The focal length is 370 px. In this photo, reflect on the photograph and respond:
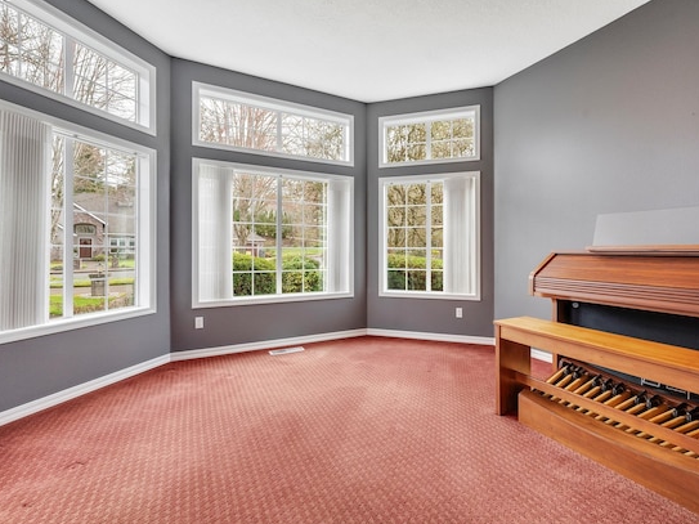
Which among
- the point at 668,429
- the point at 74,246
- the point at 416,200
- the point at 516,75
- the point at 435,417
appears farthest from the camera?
the point at 416,200

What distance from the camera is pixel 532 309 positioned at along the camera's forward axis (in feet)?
12.3

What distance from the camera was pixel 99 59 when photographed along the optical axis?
3.22 m

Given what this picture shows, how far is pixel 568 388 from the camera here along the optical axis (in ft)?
7.76

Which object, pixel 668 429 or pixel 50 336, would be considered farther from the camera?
pixel 50 336

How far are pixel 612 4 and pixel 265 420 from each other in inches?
159

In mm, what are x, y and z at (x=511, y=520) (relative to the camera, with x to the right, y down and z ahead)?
(683, 1085, 1514)

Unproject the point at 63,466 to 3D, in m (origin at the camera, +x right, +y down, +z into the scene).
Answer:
(-1.50, 1.07, 2.00)

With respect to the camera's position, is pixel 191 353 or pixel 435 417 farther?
pixel 191 353

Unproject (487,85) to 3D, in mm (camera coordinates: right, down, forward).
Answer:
(1644, -2095, 4253)

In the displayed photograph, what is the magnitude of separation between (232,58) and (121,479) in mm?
3694

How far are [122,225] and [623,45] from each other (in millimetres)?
4599

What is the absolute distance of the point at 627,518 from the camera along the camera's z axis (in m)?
1.50

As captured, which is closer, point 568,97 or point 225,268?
point 568,97

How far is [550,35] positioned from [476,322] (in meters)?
3.03

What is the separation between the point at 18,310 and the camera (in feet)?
8.54

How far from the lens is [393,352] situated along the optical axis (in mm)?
4088

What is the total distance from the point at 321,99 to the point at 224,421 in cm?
375

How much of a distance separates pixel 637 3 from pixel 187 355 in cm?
509

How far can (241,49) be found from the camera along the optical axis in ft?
11.8

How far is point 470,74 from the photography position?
3.95 metres

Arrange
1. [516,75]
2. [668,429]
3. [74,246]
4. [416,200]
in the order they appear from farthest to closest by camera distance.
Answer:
[416,200]
[516,75]
[74,246]
[668,429]

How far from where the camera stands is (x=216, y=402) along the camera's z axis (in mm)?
2813
